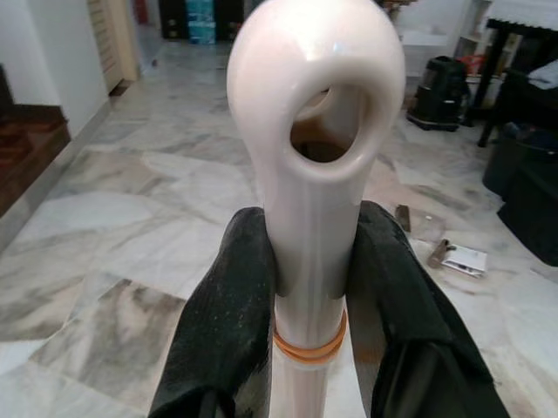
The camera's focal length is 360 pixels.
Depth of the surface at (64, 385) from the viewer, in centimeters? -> Depth: 81.3 cm.
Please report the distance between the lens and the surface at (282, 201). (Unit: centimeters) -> About 7.1 cm from the camera.
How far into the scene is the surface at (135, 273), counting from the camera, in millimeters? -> 1082 mm, roughly.
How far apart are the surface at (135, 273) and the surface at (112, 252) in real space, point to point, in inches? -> ~5.2 in
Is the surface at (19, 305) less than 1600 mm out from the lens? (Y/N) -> Y
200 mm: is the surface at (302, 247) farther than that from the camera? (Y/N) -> N
